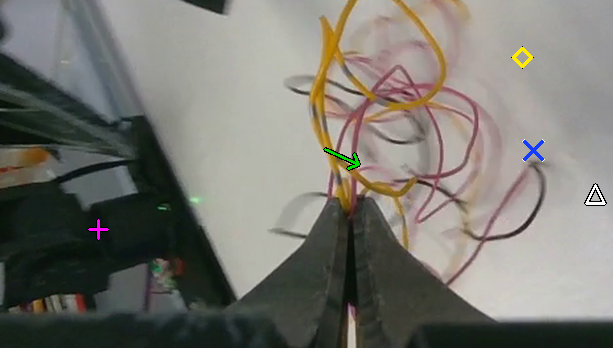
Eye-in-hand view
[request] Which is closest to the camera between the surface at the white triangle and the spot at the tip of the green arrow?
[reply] surface at the white triangle
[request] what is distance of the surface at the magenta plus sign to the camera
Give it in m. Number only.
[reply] 0.50
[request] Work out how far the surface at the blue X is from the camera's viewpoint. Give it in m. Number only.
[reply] 0.22
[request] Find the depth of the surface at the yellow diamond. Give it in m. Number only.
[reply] 0.21
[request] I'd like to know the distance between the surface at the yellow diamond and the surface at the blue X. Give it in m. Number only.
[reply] 0.04
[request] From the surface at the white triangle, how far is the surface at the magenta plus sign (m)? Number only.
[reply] 0.41
